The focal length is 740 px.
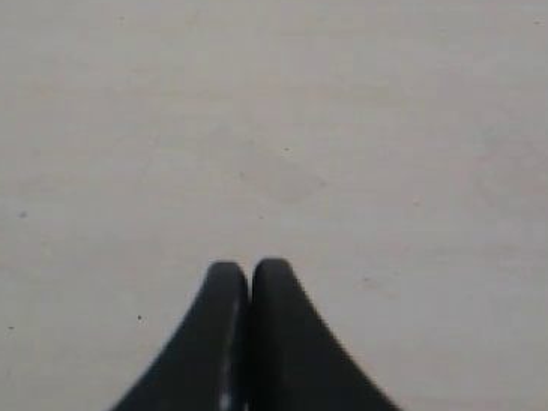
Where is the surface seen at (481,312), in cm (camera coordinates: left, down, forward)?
(-9.2, 4.7, 34.2)

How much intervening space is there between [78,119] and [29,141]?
0.111 ft

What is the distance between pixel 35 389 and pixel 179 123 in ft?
0.616

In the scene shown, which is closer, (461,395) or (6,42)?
(461,395)

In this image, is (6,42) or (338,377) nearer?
(338,377)

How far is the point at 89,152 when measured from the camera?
0.427m

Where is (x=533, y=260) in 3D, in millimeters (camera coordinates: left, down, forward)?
(-124, 25, 366)

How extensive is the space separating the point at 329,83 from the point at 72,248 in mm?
203

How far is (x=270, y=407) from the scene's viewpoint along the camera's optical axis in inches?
3.36

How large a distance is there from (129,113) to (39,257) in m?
0.124

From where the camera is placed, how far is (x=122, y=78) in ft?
1.590

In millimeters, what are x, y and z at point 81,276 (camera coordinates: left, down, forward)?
(91, 33, 356)

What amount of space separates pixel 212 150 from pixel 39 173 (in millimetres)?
98

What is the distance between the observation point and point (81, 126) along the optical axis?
0.445m

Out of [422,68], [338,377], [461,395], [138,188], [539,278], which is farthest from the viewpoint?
[422,68]

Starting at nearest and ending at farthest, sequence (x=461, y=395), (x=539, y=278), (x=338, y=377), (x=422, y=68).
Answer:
(x=338, y=377)
(x=461, y=395)
(x=539, y=278)
(x=422, y=68)

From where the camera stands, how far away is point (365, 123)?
44.8 cm

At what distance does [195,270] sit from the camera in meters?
0.360

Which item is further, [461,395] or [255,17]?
[255,17]

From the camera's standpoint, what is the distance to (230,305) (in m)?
0.100

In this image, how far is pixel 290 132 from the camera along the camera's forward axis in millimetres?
442

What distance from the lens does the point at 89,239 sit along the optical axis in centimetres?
37.5

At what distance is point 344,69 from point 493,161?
12.4 centimetres
